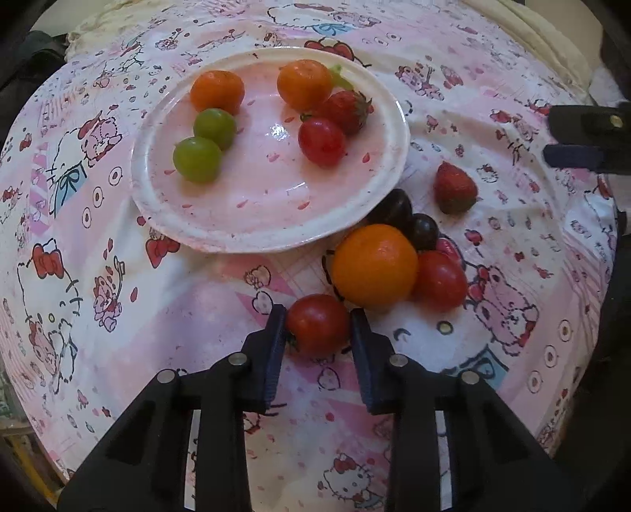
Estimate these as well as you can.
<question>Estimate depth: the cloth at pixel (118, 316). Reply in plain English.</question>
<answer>Along the camera's viewing axis, the cloth at pixel (118, 316) is 0.109 m out.</answer>
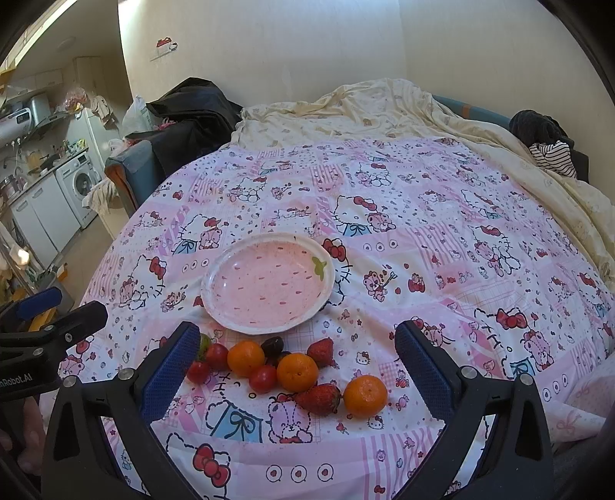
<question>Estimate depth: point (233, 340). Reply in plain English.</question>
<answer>Along the camera's viewing axis, point (233, 340) is 0.286 m out.</answer>
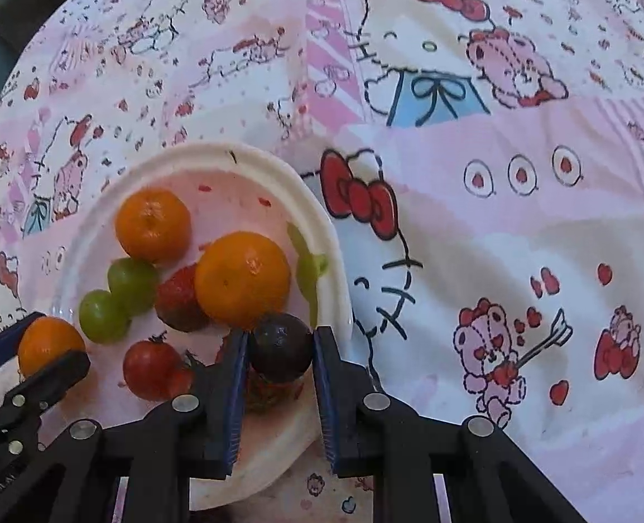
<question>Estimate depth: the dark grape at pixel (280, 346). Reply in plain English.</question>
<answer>Along the camera's viewing axis, the dark grape at pixel (280, 346) is 0.109 m out.</answer>
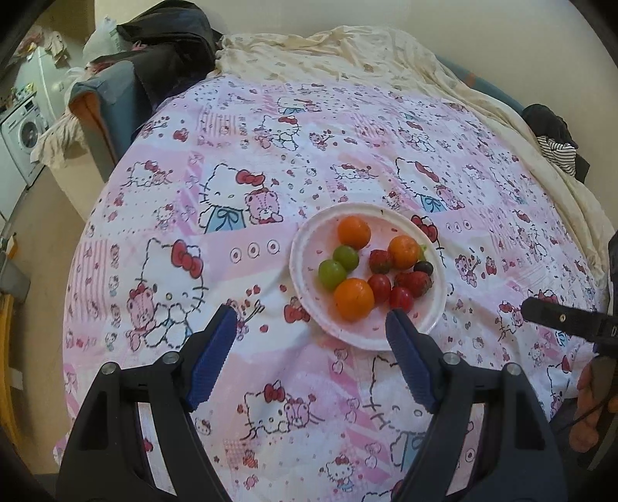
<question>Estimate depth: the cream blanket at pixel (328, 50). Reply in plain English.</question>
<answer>Along the camera's viewing axis, the cream blanket at pixel (328, 50) is 0.939 m out.</answer>
